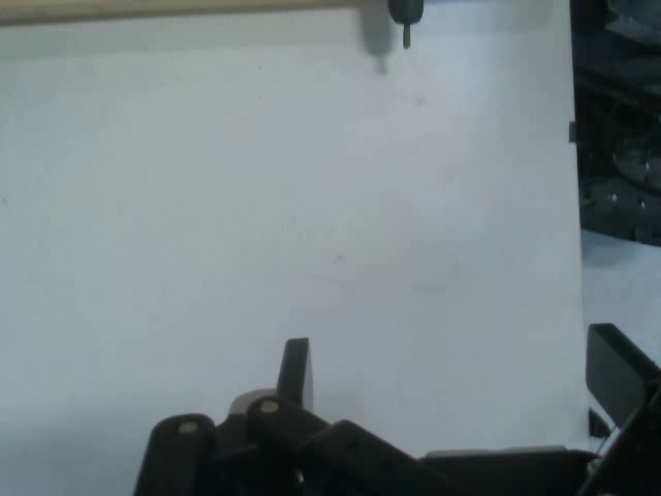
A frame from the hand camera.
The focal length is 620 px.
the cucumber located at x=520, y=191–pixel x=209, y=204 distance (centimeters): Can't see any cucumber
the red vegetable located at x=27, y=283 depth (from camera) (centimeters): Not in frame
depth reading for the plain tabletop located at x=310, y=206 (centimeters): 35.3
